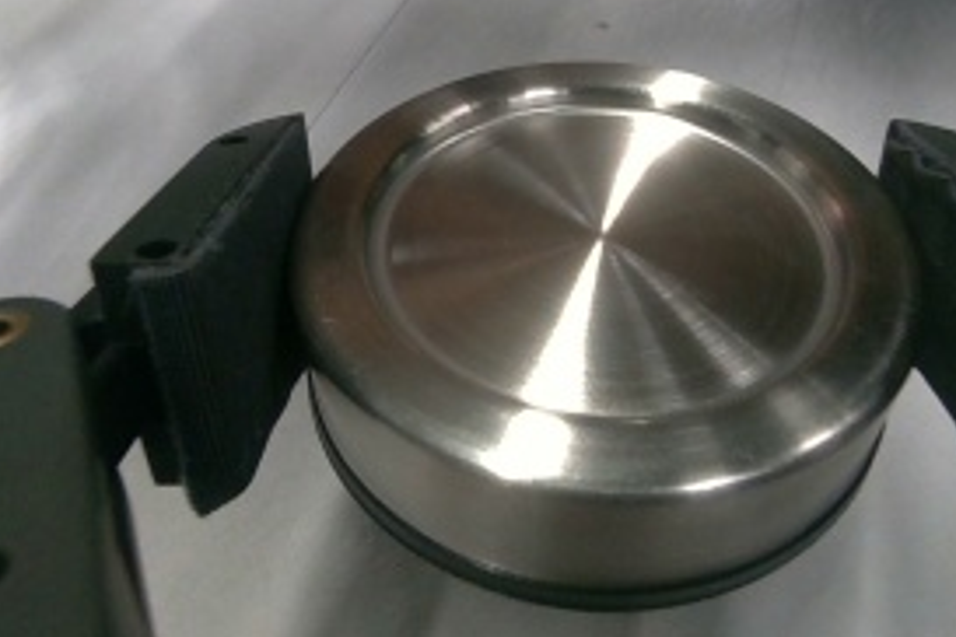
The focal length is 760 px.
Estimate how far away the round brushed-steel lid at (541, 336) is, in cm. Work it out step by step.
Actual span ≈ 6.7 cm
Opposite edges: (309, 336), (908, 336)
Span in the image = 908 - 309 = 599 px
Depth = focal length · actual span / span in the image = 760 · 6.7 / 599 = 8.5 cm
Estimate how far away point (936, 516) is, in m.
0.122
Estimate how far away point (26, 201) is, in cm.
14.7
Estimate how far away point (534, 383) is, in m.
0.081
